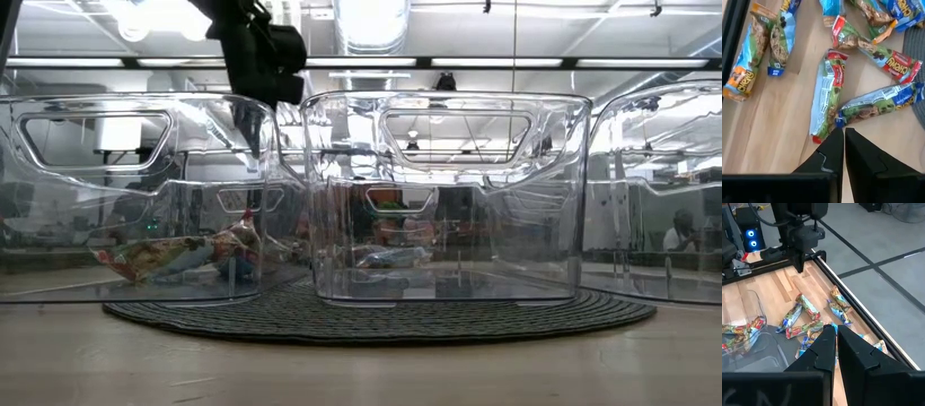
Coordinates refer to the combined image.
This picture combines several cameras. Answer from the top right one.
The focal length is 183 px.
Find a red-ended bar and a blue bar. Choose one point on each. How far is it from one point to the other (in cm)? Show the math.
Red-ended bar: pixel (828, 93), depth ≈ 24.7 cm
Blue bar: pixel (882, 102), depth ≈ 25.0 cm
Offset in the image plane ≈ 7.5 cm
Depth offset = 25.0 - 24.7 = 0.3 cm
Distance = √(offset in the image plane² + depth offset²) = √(7.5² + 0.3²) = 7.5 cm
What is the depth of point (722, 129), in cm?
27.4
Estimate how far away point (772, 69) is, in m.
0.256
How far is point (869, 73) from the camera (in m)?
0.267
